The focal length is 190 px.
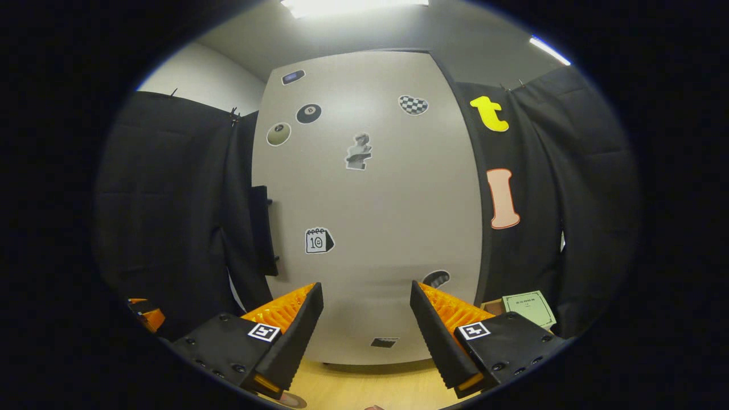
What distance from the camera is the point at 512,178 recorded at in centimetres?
60.5

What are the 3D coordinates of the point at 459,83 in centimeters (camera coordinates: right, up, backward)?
(55.4, 83.4, -70.5)

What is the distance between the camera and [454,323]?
0.242 feet

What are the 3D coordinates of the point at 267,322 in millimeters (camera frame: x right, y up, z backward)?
(-57, -74, -74)

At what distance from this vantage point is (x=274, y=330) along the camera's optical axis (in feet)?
0.21

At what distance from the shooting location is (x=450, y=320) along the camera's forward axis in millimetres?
78

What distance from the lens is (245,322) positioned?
0.204ft

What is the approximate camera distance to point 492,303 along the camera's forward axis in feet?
1.49

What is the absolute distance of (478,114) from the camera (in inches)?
26.33

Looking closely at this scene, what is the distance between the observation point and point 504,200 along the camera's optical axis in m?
0.62

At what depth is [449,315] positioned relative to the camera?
84mm

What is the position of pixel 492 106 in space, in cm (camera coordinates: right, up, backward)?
(68.4, 62.7, -64.1)
